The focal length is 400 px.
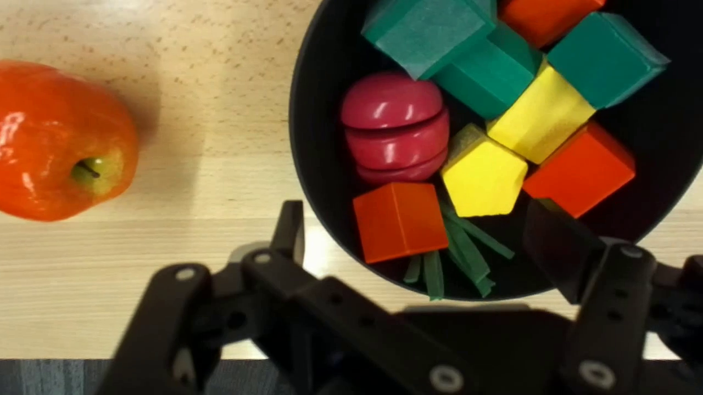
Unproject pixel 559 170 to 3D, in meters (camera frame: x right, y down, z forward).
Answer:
(0.100, -0.014, 0.194)

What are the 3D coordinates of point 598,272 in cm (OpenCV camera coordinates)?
(6.2, 1.8, 10.1)

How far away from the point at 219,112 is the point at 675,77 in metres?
0.23

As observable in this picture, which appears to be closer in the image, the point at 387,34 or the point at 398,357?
the point at 398,357

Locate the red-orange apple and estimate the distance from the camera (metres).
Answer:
[60, 142], 0.182 metres

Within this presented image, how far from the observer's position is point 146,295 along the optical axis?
3.80 inches

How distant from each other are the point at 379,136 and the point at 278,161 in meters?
0.08

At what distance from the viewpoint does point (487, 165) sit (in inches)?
7.94

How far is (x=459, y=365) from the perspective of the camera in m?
0.07

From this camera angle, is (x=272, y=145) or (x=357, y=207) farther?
(x=272, y=145)

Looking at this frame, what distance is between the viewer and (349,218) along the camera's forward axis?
0.675 feet

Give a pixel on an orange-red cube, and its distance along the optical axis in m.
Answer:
(401, 223), 0.189 m

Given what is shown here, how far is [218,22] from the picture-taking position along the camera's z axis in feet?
0.71

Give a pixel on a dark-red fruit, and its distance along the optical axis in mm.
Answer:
(395, 122), 183 mm

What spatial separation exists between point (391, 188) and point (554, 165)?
8.0 centimetres

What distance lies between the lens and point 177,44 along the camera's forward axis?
0.22m

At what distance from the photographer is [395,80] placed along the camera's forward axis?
181mm

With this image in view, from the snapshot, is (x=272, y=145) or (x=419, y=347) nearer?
(x=419, y=347)

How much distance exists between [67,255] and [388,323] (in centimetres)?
29.6

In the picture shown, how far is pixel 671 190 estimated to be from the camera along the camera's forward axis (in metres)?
0.18

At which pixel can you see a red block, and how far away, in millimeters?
[582,170], 190 millimeters
